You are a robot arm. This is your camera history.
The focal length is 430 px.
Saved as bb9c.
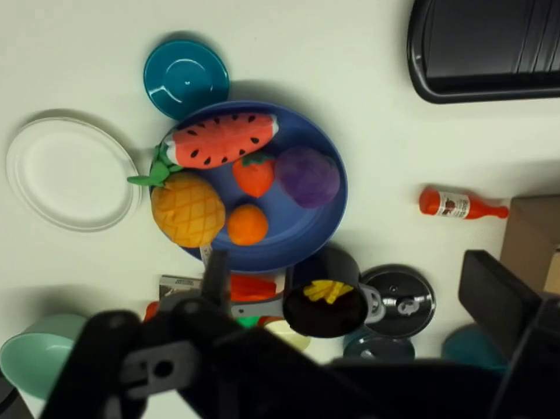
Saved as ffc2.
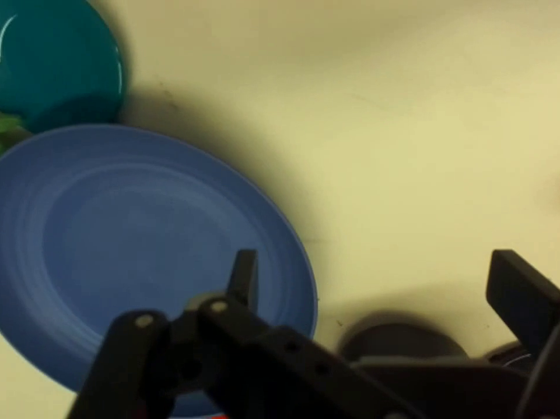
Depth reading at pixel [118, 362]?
around 0.09 metres
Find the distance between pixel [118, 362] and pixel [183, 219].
around 0.22 metres
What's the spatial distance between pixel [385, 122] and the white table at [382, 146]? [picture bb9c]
around 0.03 metres
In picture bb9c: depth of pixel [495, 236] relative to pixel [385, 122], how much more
around 0.09 metres
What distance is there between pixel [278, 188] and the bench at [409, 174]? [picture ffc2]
around 0.09 metres
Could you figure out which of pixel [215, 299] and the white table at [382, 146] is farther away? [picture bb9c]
the white table at [382, 146]
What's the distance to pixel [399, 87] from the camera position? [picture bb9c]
around 0.51 metres
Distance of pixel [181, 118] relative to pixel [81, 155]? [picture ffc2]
around 0.07 metres
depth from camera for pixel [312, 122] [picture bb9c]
around 0.49 metres
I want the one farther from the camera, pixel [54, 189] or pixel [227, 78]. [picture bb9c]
pixel [54, 189]
